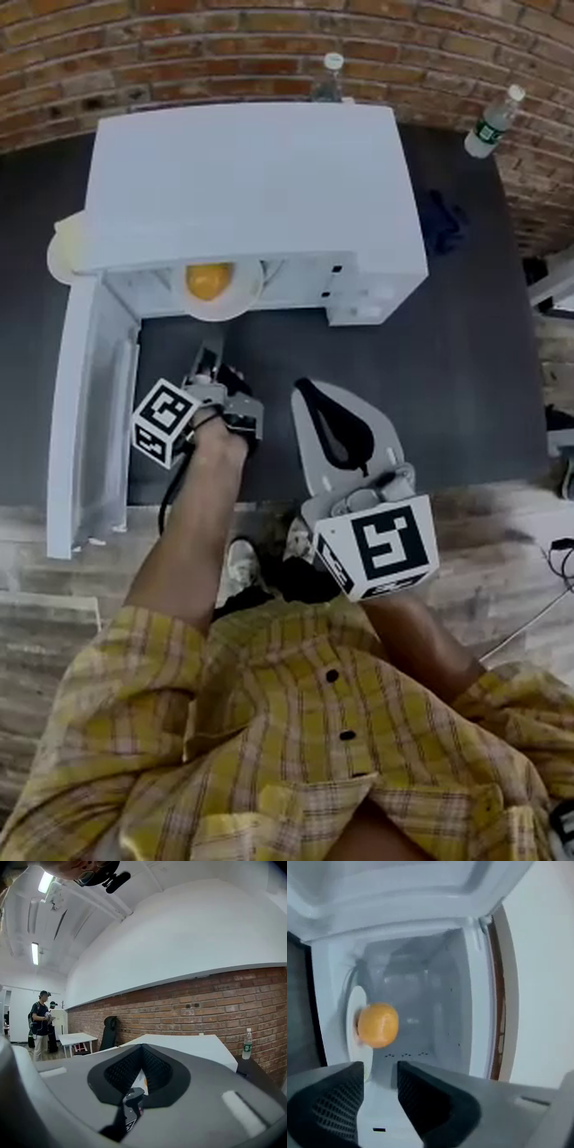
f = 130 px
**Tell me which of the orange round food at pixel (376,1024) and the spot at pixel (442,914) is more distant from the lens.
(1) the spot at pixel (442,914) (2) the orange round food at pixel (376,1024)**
2

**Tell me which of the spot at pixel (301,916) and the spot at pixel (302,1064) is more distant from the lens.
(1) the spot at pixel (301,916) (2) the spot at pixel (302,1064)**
2

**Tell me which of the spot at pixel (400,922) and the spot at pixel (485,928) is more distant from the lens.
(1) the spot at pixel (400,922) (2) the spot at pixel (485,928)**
2

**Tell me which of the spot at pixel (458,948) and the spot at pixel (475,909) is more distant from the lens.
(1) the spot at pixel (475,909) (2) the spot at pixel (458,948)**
2

